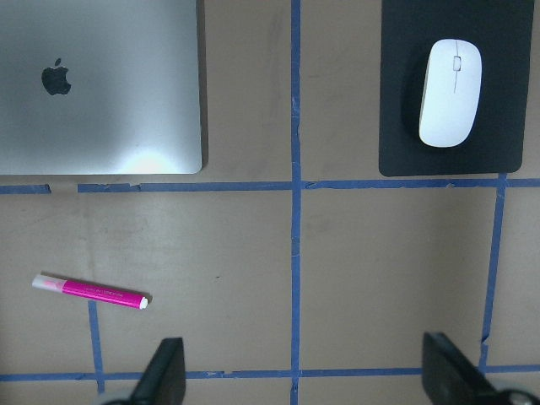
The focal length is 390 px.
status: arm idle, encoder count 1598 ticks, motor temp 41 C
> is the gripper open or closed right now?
The gripper is open, with its two dark fingers well apart.
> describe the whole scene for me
A tan surface is divided up by lines of blue tape. A closed silver laptop with an Apple logo is at the top left, a white mouse sits on a black pad at the top right, and a pink marker-like stick with pale ends lies at the lower left. Two dark gripper fingers show at the bottom edge.
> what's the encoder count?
1598 ticks
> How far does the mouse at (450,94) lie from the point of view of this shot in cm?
~41.1 cm.
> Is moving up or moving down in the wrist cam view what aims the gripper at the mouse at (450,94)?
Up.
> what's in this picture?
A wrist-camera view of a tan surface marked with blue tape, holding a silver laptop, a white mouse on a black pad and a pink marker-like stick.
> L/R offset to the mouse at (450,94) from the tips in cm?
17.5 cm right.
